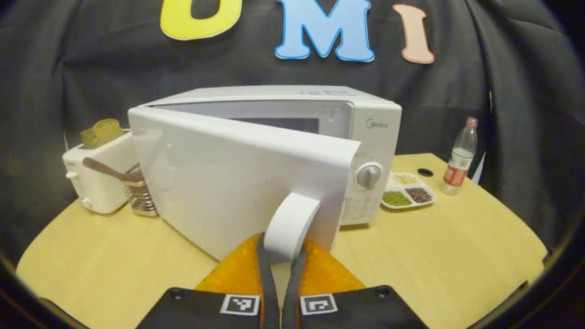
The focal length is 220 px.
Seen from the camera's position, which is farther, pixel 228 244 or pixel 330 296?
pixel 228 244

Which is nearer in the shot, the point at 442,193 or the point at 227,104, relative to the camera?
the point at 227,104

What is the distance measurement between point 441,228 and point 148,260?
0.60 metres

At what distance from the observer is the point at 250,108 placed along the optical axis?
301mm

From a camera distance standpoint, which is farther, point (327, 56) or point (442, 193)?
point (327, 56)

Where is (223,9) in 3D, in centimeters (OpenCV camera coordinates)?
(-23.0, -59.7, 51.3)

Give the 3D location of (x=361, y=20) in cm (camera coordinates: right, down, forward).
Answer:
(27.7, -60.1, 59.2)

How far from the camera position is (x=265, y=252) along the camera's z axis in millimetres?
117

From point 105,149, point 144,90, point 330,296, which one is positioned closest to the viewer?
point 330,296

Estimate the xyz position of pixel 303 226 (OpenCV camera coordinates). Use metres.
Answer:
(0.007, 0.041, 0.117)

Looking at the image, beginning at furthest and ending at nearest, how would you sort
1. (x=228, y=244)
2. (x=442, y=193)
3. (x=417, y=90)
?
1. (x=417, y=90)
2. (x=442, y=193)
3. (x=228, y=244)

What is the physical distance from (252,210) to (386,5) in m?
0.96

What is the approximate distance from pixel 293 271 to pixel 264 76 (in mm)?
698

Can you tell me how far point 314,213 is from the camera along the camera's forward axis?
0.412 ft

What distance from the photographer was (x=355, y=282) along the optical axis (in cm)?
8.6

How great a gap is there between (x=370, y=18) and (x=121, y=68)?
0.97 m

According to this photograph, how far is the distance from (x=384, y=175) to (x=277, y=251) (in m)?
0.29

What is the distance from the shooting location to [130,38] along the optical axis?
461 millimetres

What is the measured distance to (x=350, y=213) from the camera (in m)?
0.39

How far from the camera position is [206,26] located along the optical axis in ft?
1.74

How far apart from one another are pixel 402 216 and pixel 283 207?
0.42 metres

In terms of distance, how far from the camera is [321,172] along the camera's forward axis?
12.3 centimetres

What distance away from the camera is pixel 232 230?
20.8cm
